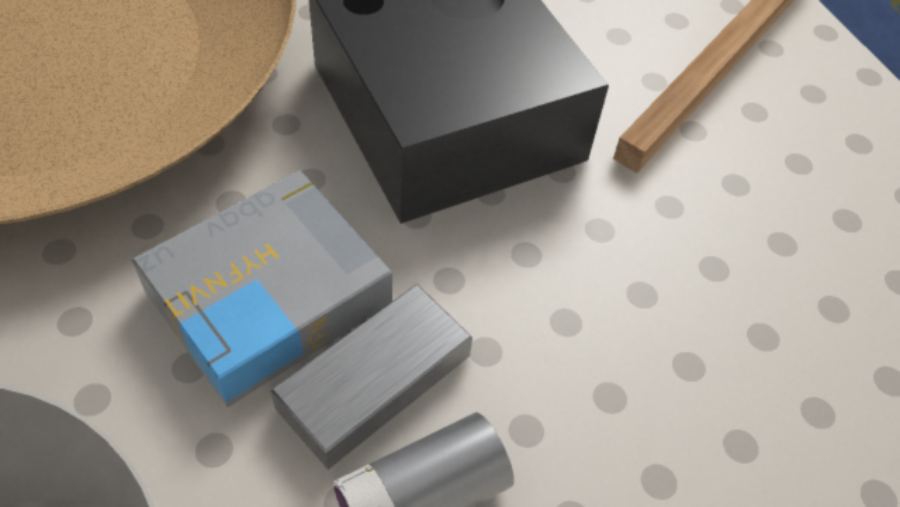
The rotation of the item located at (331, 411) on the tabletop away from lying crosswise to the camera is 43°.
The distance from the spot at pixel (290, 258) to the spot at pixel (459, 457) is 9.4 cm.
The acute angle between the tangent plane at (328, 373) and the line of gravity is 90°.
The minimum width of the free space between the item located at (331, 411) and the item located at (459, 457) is 1.0 cm.
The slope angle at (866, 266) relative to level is 0°.
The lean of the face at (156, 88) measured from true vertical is 90°.
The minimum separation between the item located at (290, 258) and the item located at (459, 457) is 4.8 cm.
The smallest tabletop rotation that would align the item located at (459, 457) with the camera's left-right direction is 29°.
